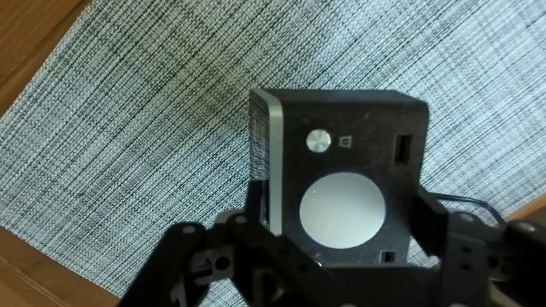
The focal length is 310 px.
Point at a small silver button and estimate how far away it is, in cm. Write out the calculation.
Pixel: (318, 140)
Endpoints: (306, 141), (331, 141)
Size in the image = 331 - 306 = 25 px
Actual size ≈ 1.1 cm
Depth = focal length × actual size / size in the image = 310 × 1.1 / 25 = 13.6 cm
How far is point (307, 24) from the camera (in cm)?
20.3
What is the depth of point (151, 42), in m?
0.200
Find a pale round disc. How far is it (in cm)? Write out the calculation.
Pixel: (343, 210)
Endpoints: (299, 210), (385, 210)
Size in the image = 385 - 299 = 86 px
Actual size ≈ 4.0 cm
Depth = focal length × actual size / size in the image = 310 × 4.0 / 86 = 14.4 cm
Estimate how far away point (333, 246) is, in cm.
14.9
